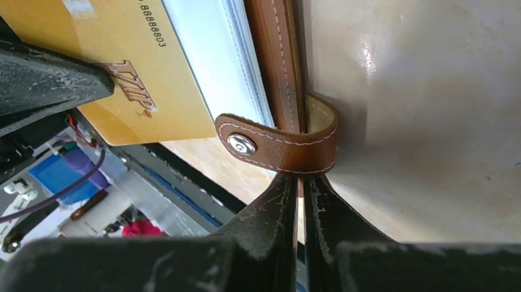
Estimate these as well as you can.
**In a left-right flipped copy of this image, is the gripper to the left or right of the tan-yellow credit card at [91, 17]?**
left

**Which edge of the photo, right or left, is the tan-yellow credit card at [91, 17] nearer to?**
left

